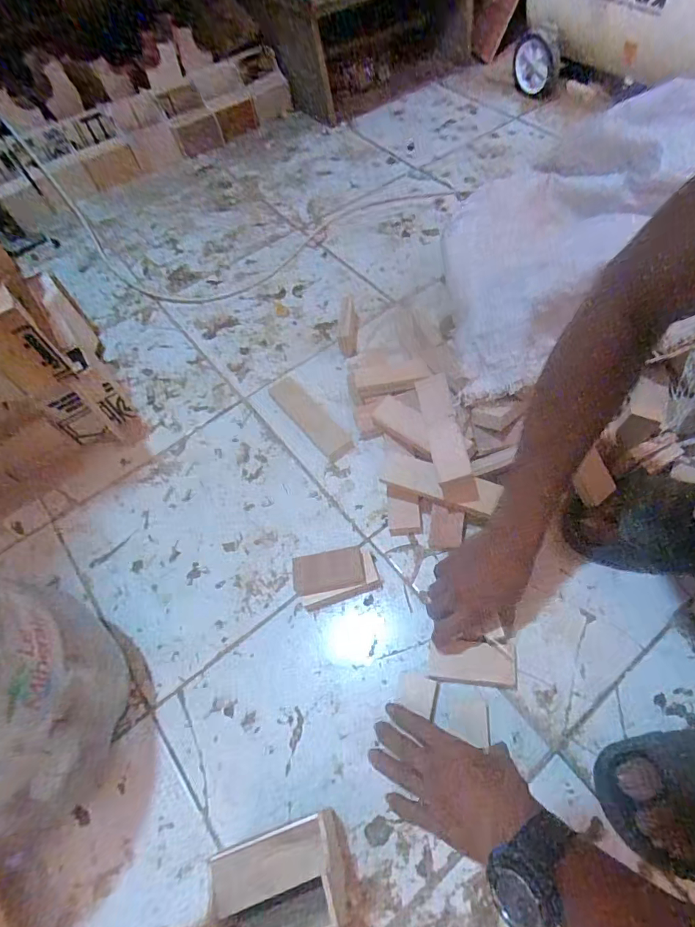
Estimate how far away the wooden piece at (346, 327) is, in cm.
77.4
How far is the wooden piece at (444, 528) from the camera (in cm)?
57.8
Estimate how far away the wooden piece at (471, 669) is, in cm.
50.0
